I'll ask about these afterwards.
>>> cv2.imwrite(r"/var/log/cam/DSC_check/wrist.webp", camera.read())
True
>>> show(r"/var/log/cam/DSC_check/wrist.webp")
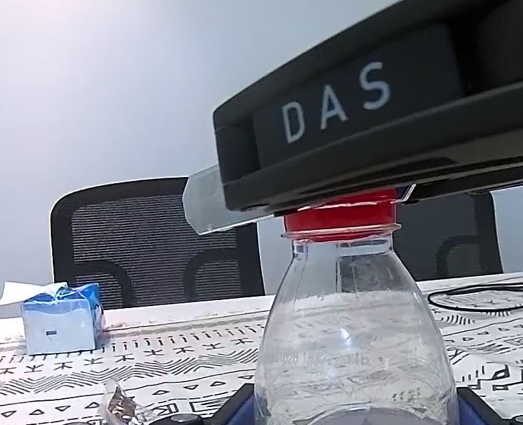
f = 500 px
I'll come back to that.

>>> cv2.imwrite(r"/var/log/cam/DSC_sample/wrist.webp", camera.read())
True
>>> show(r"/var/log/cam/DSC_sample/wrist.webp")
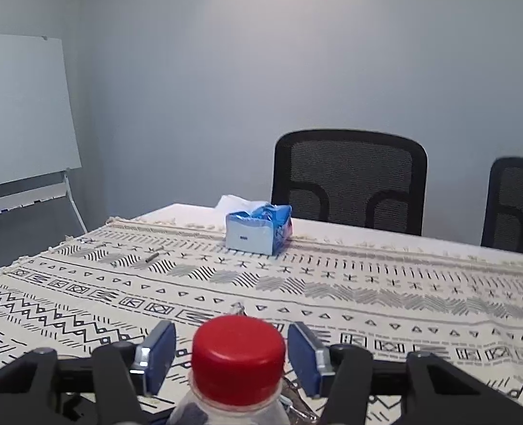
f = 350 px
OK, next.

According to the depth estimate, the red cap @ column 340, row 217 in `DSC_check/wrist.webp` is twelve centimetres from the camera.
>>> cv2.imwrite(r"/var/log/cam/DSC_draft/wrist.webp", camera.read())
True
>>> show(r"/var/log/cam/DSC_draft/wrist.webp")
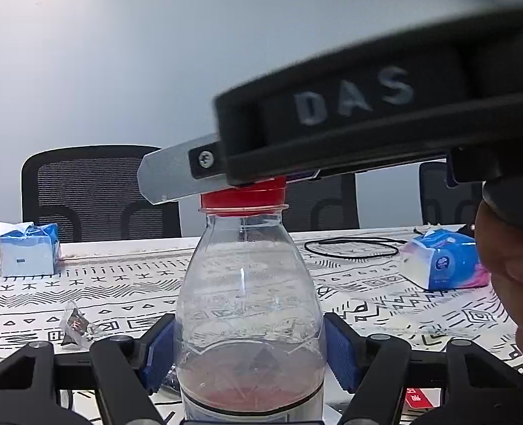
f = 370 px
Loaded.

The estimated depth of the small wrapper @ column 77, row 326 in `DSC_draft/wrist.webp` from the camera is thirty-three centimetres.
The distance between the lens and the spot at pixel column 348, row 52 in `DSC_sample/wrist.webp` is one hundred fifty-six centimetres.
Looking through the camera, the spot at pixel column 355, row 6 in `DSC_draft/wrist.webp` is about two hundred six centimetres away.
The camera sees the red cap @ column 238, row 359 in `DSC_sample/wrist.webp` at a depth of ten centimetres.
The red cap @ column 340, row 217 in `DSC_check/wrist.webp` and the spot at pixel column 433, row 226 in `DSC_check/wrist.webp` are one hundred twenty centimetres apart.
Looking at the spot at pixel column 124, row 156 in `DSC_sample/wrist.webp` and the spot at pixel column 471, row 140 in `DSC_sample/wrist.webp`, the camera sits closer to the spot at pixel column 471, row 140 in `DSC_sample/wrist.webp`.
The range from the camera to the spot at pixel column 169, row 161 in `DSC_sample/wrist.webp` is one hundred ninety-eight centimetres.
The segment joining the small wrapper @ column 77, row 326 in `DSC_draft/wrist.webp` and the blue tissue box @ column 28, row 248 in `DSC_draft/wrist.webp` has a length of thirty centimetres.
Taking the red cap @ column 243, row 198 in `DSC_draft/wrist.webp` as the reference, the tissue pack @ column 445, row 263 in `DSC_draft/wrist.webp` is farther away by forty-one centimetres.
